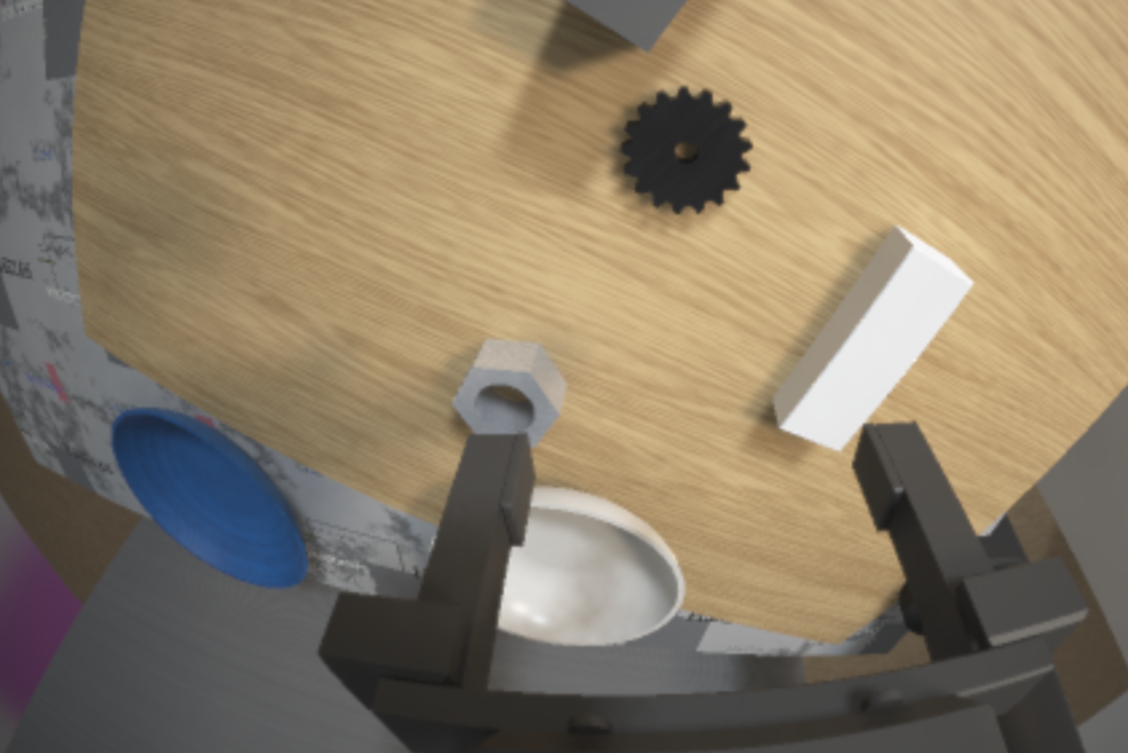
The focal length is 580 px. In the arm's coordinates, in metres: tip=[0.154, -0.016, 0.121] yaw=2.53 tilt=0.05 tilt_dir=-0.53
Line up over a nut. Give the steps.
Nut: pixel (518, 371)
Spot straight below the gripper: (685, 234)
Gap right in the image ≈ -0.062 m
Gap up in the image ≈ -0.046 m
Image right, in the arm's axes = (cos(yaw), sin(yaw)) = (cos(2.53), sin(2.53)) = (-0.819, 0.574)
Image up, in the arm's axes = (-sin(yaw), cos(yaw)) = (-0.574, -0.819)
Move = gap right × image right + gap up × image up = -0.062 × (-0.819, 0.574) + (-0.046) × (-0.574, -0.819) = (0.077, 0.002) m
New position = tip + move = (0.154, -0.016) + (0.077, 0.002) = (0.231, -0.014) m
Length of the move = √(0.077² + 0.002²) = 0.077 m
Lined up before moving (within 0.02 m)? 0.077 ≥ 0.02, so no
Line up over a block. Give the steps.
Block: pixel (869, 341)
Spot straight below the gripper: (685, 234)
Gap right in the image ≈ 0.067 m
Gap up in the image ≈ -0.033 m
Image right, in the arm's axes = (cos(yaw), sin(yaw)) = (cos(2.53), sin(2.53)) = (-0.819, 0.574)
Image up, in the arm's axes = (-sin(yaw), cos(yaw)) = (-0.574, -0.819)
Move = gap right × image right + gap up × image up = 0.067 × (-0.819, 0.574) + (-0.033) × (-0.574, -0.819) = (-0.036, 0.065) m
New position = tip + move = (0.154, -0.016) + (-0.036, 0.065) = (0.118, 0.049) m
Length of the move = √((-0.036)² + 0.065²) = 0.074 m
Lined up before moving (within 0.02 m)? 0.074 ≥ 0.02, so no
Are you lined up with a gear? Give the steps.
Gear: pixel (687, 172)
Spot straight below the gripper: (685, 234)
Gap right in the image ≈ 0.000 m
Gap up in the image ≈ 0.024 m
Image right, in the arm's axes = (cos(yaw), sin(yaw)) = (cos(2.53), sin(2.53)) = (-0.819, 0.574)
Image up, in the arm's axes = (-sin(yaw), cos(yaw)) = (-0.574, -0.819)
Move = gap right × image right + gap up × image up = 0.000 × (-0.819, 0.574) + 0.024 × (-0.574, -0.819) = (-0.014, -0.020) m
New position = tip + move = (0.154, -0.016) + (-0.014, -0.020) = (0.140, -0.036) m
Length of the move = √((-0.014)² + (-0.020)²) = 0.024 m
Lined up (within 0.02 m)? 0.024 ≥ 0.02, so no
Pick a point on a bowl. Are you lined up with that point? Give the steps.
Bowl: pixel (588, 574)
Spot straight below the gripper: (685, 234)
Gap right in the image ≈ -0.051 m
Gap up in the image ≈ -0.198 m
Image right, in the arm's axes = (cos(yaw), sin(yaw)) = (cos(2.53), sin(2.53)) = (-0.819, 0.574)
Image up, in the arm's axes = (-sin(yaw), cos(yaw)) = (-0.574, -0.819)
Move = gap right × image right + gap up × image up = -0.051 × (-0.819, 0.574) + (-0.198) × (-0.574, -0.819) = (0.155, 0.133) m
New position = tip + move = (0.154, -0.016) + (0.155, 0.133) = (0.309, 0.117) m
Length of the move = √(0.155² + 0.133²) = 0.204 m
Lined up (within 0.02 m)? 0.204 ≥ 0.02, so no
